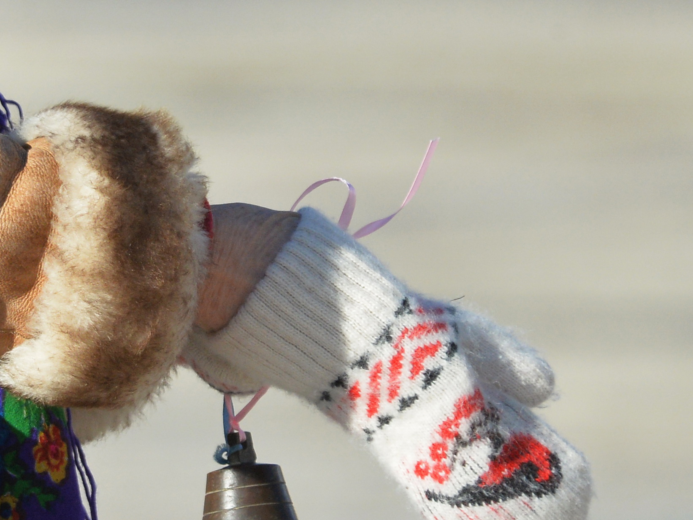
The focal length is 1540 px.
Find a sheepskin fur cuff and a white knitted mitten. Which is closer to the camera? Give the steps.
Sheepskin fur cuff: pixel (112, 261), depth ≈ 73.6 cm
White knitted mitten: pixel (410, 394), depth ≈ 81.9 cm
Compare the depths: 73.6 < 81.9
Answer: sheepskin fur cuff
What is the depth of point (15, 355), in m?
0.758
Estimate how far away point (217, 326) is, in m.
0.830
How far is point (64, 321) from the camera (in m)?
0.741
